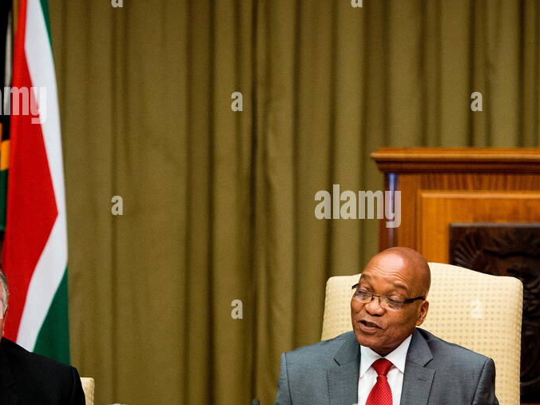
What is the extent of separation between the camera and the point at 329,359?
19.6 feet

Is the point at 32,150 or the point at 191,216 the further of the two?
the point at 191,216

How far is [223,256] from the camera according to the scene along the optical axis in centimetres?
1089

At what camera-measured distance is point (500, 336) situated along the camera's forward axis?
6.64 m

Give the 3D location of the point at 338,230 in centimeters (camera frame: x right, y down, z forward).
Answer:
(32, 13, 1094)

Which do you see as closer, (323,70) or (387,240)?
(387,240)

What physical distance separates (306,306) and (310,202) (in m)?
0.48

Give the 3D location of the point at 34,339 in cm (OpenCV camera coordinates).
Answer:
(-76, 44, 762)

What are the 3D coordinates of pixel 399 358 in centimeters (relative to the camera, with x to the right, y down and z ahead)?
(33, 40, 599)

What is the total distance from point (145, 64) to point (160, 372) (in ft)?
4.68

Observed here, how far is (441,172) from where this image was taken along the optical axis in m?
7.02

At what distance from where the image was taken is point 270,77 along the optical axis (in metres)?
10.9

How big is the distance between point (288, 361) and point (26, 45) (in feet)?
7.57

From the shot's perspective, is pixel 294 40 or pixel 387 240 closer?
pixel 387 240

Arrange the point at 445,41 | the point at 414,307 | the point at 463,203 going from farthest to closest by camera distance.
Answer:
the point at 445,41 > the point at 463,203 > the point at 414,307

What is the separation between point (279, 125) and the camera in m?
10.9

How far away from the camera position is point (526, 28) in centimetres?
1082

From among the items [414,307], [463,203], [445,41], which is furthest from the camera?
[445,41]

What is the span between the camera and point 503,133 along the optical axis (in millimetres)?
10733

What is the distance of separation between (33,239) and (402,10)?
3508mm

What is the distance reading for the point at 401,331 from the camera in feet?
19.4

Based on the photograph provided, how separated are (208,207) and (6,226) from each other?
329 centimetres

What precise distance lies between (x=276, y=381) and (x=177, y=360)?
0.48m
